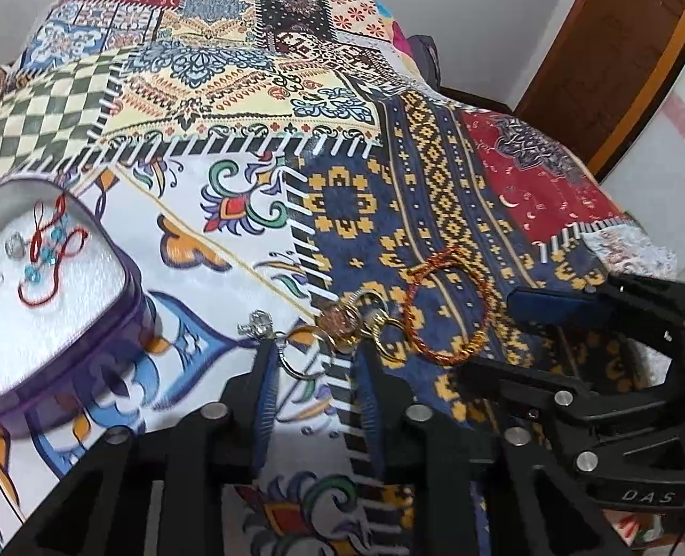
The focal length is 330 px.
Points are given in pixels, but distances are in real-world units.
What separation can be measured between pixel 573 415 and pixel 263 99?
0.21 metres

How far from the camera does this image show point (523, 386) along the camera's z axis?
0.357ft

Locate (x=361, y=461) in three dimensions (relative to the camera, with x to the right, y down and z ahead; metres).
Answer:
(0.008, 0.067, 0.107)

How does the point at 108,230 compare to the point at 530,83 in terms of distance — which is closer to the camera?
the point at 108,230

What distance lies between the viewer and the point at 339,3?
0.49m

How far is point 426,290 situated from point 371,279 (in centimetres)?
3.0

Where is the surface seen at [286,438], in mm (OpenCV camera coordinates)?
(-19, 57, 105)

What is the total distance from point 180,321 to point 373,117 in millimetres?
163

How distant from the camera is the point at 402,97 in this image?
0.21 meters

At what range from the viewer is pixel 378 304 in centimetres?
14.7

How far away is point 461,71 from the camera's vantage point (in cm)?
152.9

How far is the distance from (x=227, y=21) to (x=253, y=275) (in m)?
0.51

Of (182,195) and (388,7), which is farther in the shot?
(388,7)

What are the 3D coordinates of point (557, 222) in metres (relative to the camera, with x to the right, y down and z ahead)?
(0.151, -0.037, 0.190)

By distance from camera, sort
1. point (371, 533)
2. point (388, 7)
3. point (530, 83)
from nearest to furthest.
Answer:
point (371, 533)
point (388, 7)
point (530, 83)

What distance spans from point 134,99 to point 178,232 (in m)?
0.11

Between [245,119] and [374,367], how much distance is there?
14.2cm

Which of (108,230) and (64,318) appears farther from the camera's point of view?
(108,230)

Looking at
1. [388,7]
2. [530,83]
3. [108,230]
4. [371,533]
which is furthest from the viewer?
[530,83]

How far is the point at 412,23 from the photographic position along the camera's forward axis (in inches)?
47.50

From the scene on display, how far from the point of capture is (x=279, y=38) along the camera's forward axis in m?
0.42

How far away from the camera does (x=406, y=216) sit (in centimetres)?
19.0

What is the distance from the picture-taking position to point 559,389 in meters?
0.10
